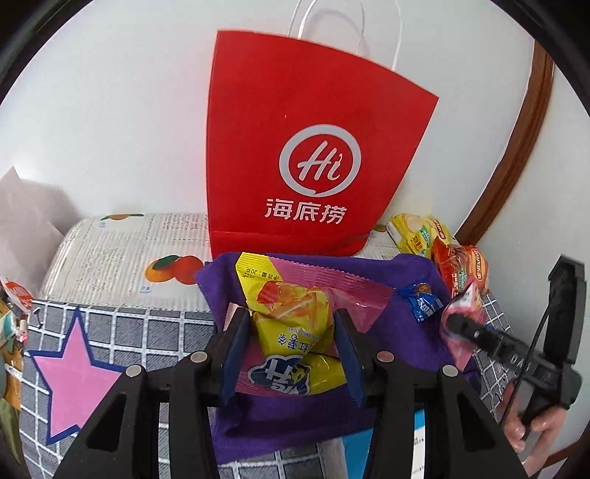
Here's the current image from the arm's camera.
Farther one, the surface at [209, 336] or the surface at [451, 109]?
surface at [451, 109]
What's the depth of the surface at [171, 315] in this frame in mm?
224
Distance between the surface at [101, 193] and the surface at [451, 109] please
Use mm.
649
The surface at [334, 69] vs the surface at [101, 193], which is nearer the lens?
surface at [334, 69]
how far away is the surface at [334, 69] from the surface at [153, 105]
Use mm.
235
Distance of the surface at [153, 105] from the lens in mm?
211
